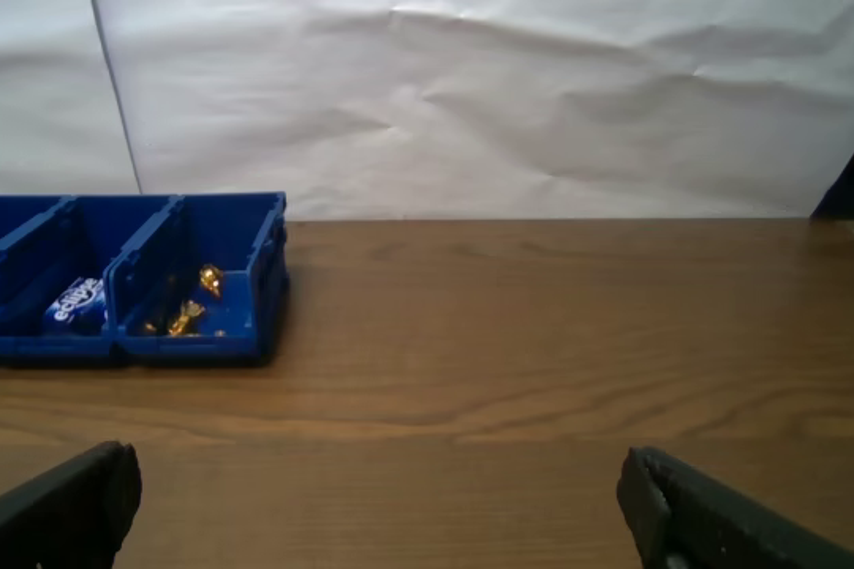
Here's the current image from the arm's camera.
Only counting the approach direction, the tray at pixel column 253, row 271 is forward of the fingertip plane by 24.5 centimeters.
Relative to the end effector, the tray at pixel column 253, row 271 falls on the left.
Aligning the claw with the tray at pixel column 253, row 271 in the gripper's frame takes 9.5 centimeters left and 8.4 centimeters down.
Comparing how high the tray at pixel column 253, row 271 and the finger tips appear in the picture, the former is higher.
